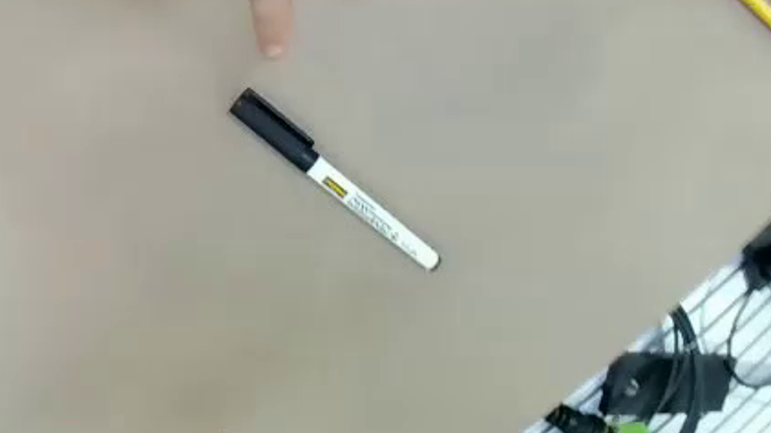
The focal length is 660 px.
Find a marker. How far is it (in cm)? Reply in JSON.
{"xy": [253, 110], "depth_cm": 31.6}
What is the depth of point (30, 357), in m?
0.32
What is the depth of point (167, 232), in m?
0.33
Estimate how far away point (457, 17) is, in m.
0.34
